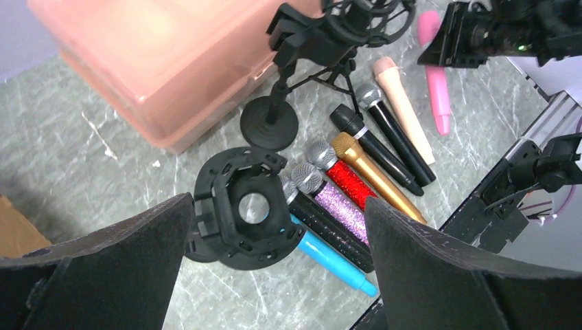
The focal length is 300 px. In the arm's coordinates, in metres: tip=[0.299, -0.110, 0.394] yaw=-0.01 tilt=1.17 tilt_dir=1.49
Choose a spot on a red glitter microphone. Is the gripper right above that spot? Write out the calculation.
Red glitter microphone: pixel (322, 157)
Spot straight below the gripper: (259, 224)
Gap right in the image ≈ 0.117 m
Gap up in the image ≈ 0.136 m
Image right, in the arm's axes = (cos(yaw), sin(yaw)) = (cos(-0.01), sin(-0.01)) = (1.000, -0.010)
Image up, in the arm's axes = (-sin(yaw), cos(yaw)) = (0.010, 1.000)
Move = gap right · image right + gap up · image up = 0.117 · (1.000, -0.010) + 0.136 · (0.010, 1.000) = (0.118, 0.135) m
Goal = tip + move = (0.299, -0.110) + (0.118, 0.135) = (0.417, 0.025) m
Distance to move = √(0.118² + 0.135²) = 0.179 m
Lined up (within 0.02 m)? 0.179 ≥ 0.02, so no
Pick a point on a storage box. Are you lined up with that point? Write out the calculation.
Storage box: pixel (172, 56)
Spot straight below the gripper: (259, 224)
Gap right in the image ≈ -0.107 m
Gap up in the image ≈ 0.188 m
Image right, in the arm's axes = (cos(yaw), sin(yaw)) = (cos(-0.01), sin(-0.01)) = (1.000, -0.010)
Image up, in the arm's axes = (-sin(yaw), cos(yaw)) = (0.010, 1.000)
Move = gap right · image right + gap up · image up = -0.107 · (1.000, -0.010) + 0.188 · (0.010, 1.000) = (-0.105, 0.189) m
Goal = tip + move = (0.299, -0.110) + (-0.105, 0.189) = (0.194, 0.079) m
Distance to move = √((-0.105)² + 0.189²) = 0.216 m
Lined up (within 0.02 m)? 0.216 ≥ 0.02, so no
